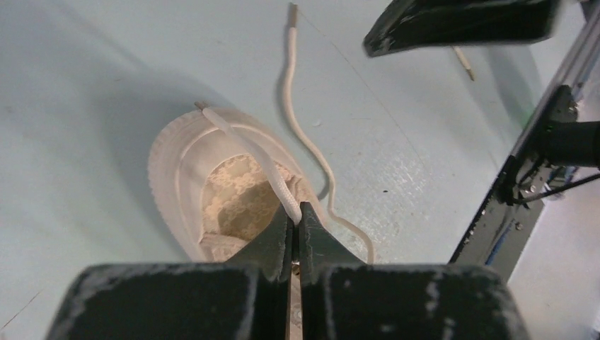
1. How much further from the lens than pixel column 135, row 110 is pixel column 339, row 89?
~7.7 cm
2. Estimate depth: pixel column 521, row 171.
~41.4 cm
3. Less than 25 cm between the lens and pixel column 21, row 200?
Yes
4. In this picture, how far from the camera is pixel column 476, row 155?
~38.1 cm
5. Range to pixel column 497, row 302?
~3.2 cm
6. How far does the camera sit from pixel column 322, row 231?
~10.3 cm
